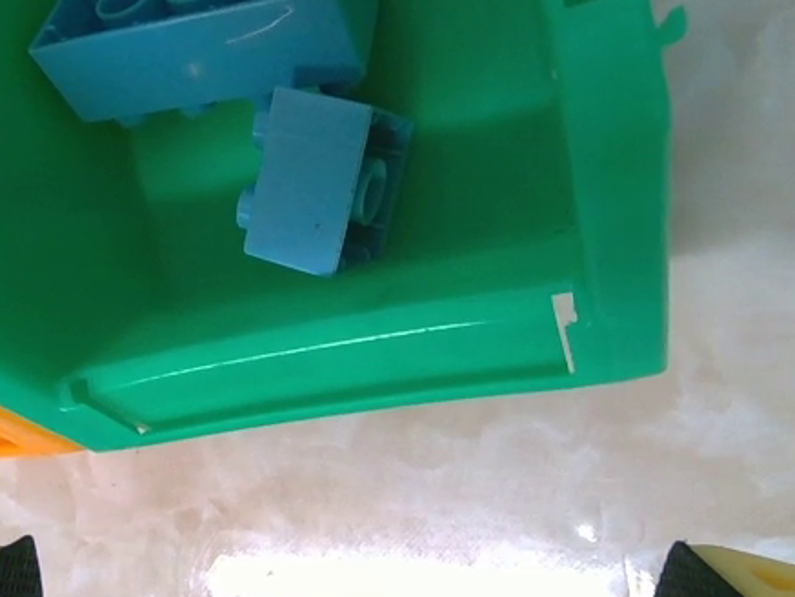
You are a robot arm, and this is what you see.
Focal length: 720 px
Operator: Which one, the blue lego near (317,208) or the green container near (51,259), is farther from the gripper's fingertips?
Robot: the green container
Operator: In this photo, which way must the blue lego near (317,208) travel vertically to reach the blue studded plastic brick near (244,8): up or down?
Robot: up
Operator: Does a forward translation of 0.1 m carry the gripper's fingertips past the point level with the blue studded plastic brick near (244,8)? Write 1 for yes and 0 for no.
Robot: 1
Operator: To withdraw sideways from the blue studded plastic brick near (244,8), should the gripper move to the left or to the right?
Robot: right
